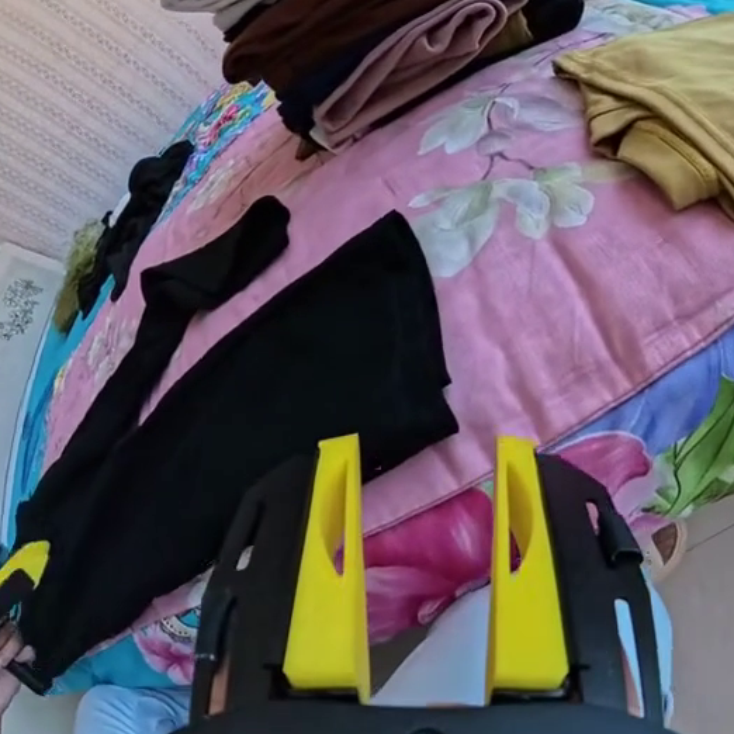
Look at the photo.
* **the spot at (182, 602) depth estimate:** 323 mm
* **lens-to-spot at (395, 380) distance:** 235 mm
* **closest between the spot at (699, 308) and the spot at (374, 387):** the spot at (699, 308)
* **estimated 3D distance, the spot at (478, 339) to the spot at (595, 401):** 76 mm
